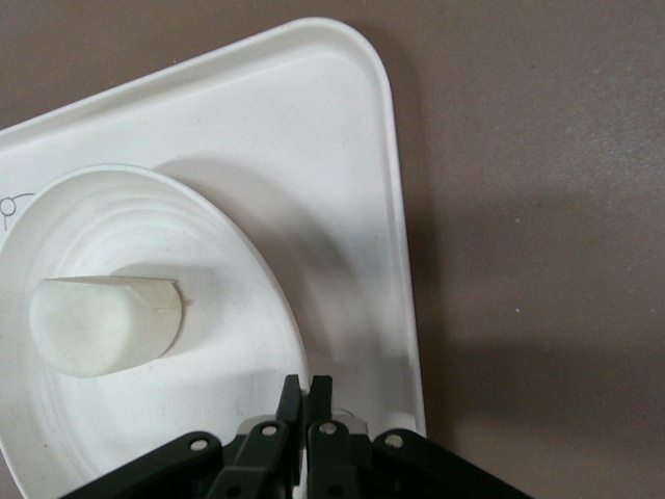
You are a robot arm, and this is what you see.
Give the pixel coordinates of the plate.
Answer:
135,229
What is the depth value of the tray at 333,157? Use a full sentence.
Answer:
The distance from the camera to the tray at 333,157 is 170 millimeters.
